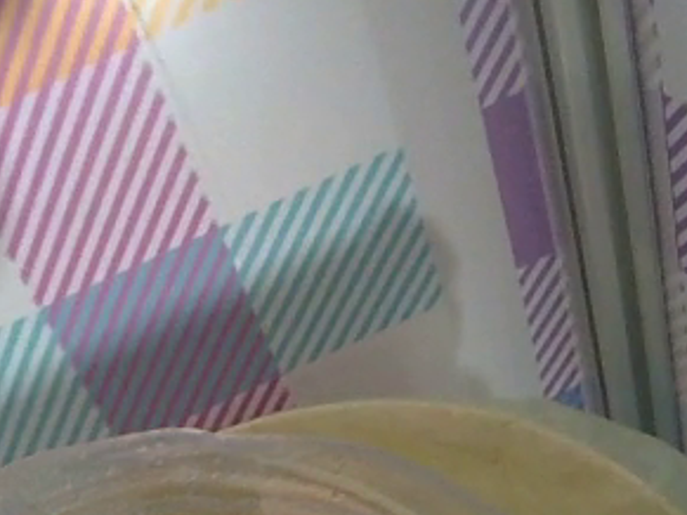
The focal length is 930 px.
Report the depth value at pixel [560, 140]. It's 43.6 cm away.
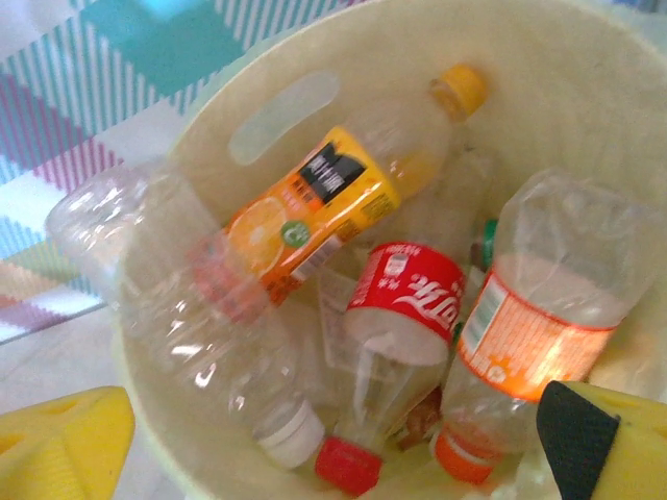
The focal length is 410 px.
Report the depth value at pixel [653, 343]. It's 14.4 cm away.
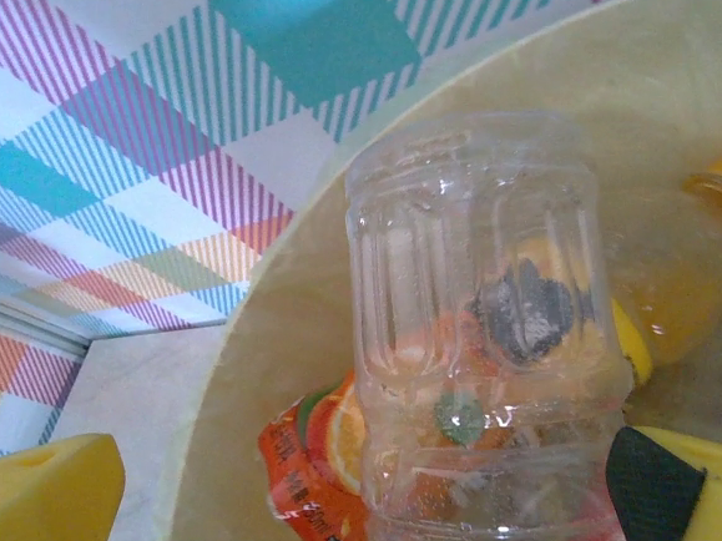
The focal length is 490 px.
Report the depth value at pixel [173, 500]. It's 15.2 cm away.
